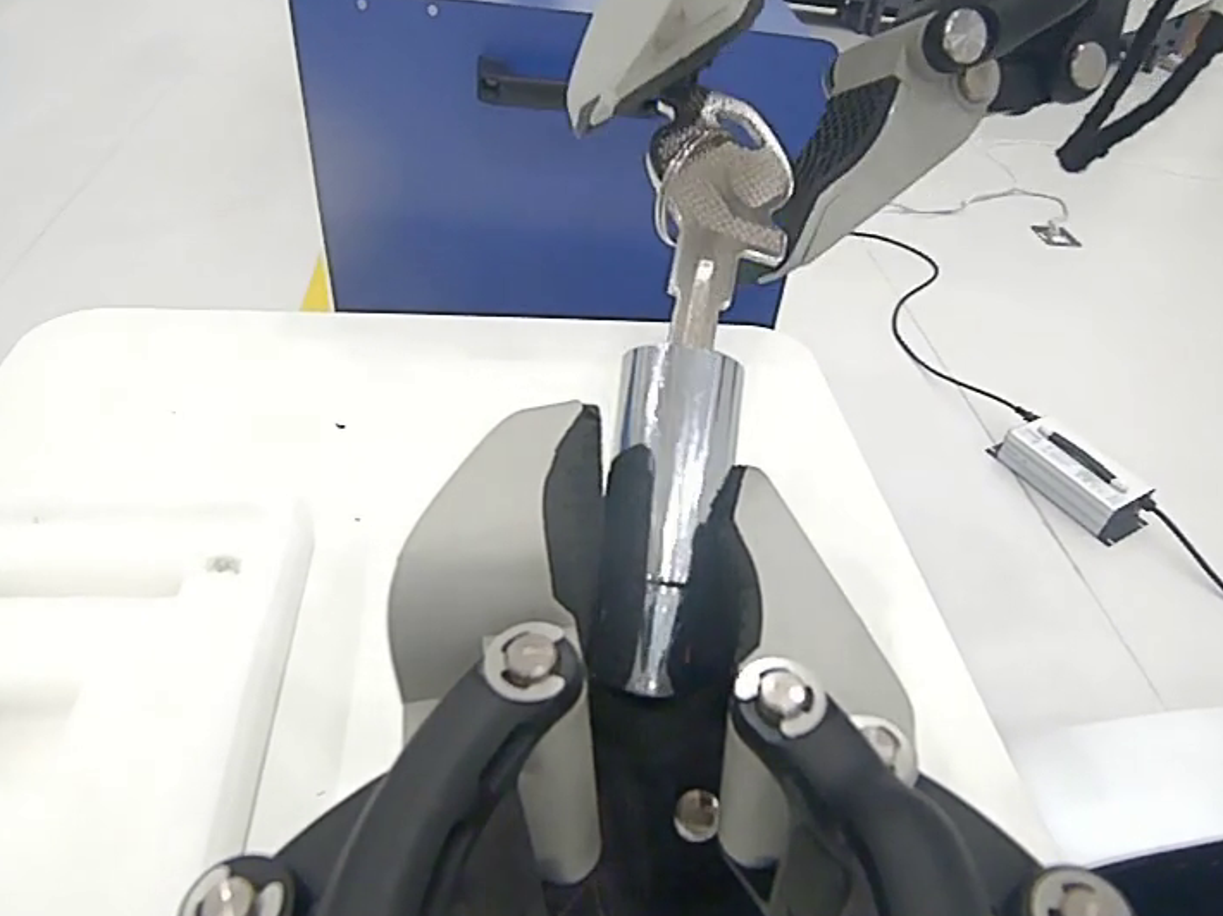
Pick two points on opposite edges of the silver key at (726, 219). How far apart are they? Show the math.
True size: about 3.0 cm
Opposite edges: (716, 93), (732, 295)
Size in pixels = sqrt((732 - 716)^2 + (295 - 93)^2) = 203 px
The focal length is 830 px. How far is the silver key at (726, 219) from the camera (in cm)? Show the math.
Depth = focal length * true size / size in pixels = 830 * 3.0 / 203 = 12.3 cm
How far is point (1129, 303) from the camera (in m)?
2.220
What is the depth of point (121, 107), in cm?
231.3
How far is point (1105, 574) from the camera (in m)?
1.438
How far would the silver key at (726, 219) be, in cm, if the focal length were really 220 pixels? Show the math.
Depth = focal length * true size / size in pixels = 220 * 3.0 / 203 = 3.3 cm
